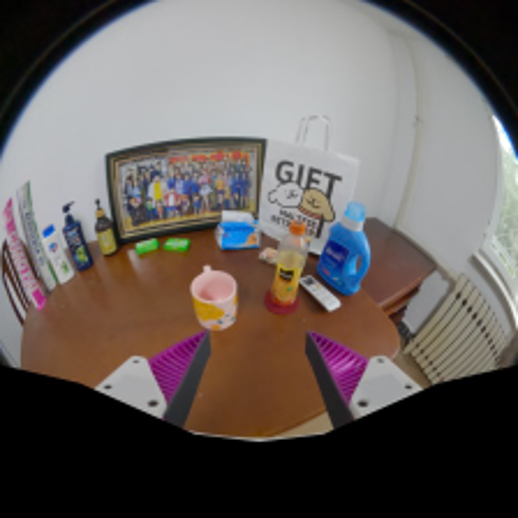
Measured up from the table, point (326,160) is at 33 cm.
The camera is 38 cm above the table.
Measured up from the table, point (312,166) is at 30 cm.
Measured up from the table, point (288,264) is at 15 cm.
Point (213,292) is 4 cm above the table.
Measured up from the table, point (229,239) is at 4 cm.
